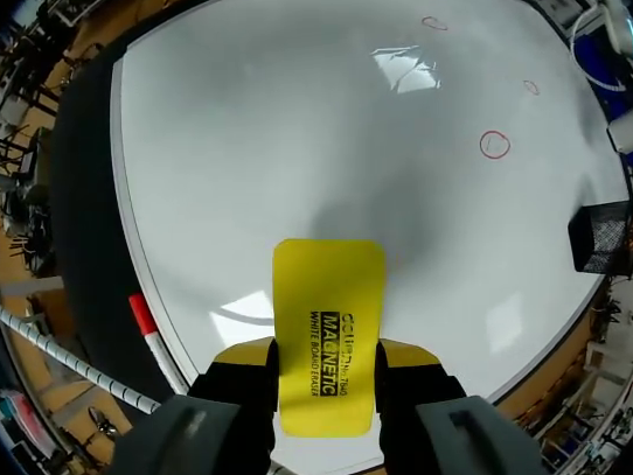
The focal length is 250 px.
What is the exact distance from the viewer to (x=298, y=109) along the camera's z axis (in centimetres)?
18.1

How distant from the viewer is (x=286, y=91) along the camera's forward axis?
18.1cm

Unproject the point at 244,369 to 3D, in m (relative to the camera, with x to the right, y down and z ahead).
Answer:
(-0.026, 0.046, 0.075)

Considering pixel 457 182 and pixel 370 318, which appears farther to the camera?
pixel 457 182

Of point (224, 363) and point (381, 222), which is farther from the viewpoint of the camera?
point (381, 222)

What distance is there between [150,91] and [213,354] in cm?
26.3

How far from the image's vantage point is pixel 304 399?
93mm

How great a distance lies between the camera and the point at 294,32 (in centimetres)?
18.3

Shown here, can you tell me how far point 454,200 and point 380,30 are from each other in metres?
0.193

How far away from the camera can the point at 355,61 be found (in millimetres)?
183

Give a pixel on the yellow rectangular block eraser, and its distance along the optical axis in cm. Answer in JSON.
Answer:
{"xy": [327, 301], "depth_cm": 9.6}

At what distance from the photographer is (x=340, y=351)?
9.4 centimetres

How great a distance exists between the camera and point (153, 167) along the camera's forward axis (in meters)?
0.178

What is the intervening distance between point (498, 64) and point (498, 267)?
254mm

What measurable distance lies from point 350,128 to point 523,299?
0.788 ft

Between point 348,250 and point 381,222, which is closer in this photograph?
point 348,250

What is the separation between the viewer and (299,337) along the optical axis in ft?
0.311

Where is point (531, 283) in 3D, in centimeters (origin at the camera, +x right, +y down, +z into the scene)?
(22.6, 4.9, 18.2)
